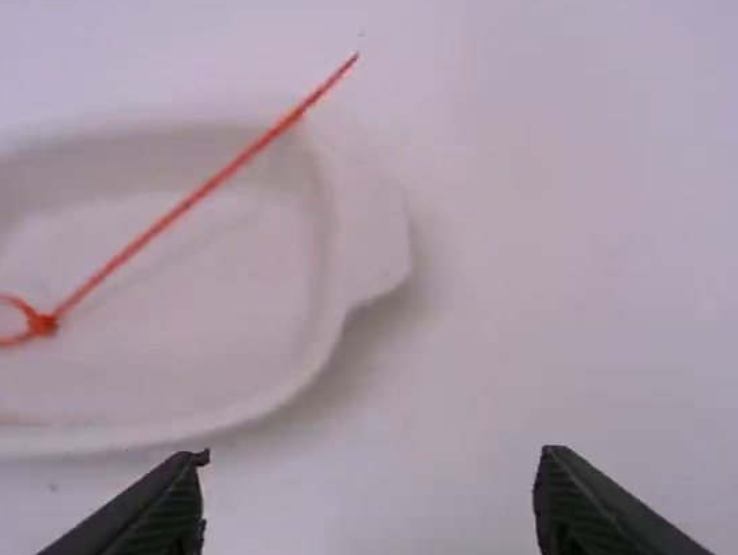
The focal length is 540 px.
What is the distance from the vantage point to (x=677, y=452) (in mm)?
192

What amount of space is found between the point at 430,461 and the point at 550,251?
4.14 inches

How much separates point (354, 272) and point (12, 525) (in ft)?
0.53

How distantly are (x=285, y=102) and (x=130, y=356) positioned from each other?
0.16 m

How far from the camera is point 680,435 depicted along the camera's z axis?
19.5cm

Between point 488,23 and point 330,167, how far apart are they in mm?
165

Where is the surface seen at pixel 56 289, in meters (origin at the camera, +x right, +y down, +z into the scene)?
(-0.143, 0.006, 0.243)

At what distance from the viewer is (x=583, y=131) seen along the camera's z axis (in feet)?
0.87

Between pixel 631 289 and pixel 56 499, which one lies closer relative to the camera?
pixel 56 499

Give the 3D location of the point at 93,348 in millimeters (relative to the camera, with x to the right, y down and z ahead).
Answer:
(-118, 30, 228)

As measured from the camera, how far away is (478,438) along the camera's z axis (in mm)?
200

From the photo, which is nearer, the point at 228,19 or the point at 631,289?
the point at 631,289

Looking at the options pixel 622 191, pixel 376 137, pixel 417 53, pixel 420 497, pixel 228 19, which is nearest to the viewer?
pixel 420 497

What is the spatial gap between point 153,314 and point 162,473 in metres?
0.17

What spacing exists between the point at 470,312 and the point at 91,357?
0.16m

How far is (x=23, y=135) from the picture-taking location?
24.1 centimetres

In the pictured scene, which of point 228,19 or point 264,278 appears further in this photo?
point 228,19

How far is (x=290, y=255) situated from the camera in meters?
0.24

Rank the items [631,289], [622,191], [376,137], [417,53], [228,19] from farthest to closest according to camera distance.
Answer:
[228,19]
[417,53]
[376,137]
[622,191]
[631,289]

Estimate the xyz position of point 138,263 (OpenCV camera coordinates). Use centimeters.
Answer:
(-10.7, -0.6, 24.7)

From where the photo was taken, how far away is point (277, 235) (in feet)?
0.81

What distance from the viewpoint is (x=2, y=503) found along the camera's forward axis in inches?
7.99

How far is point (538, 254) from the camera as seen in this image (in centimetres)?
23.5
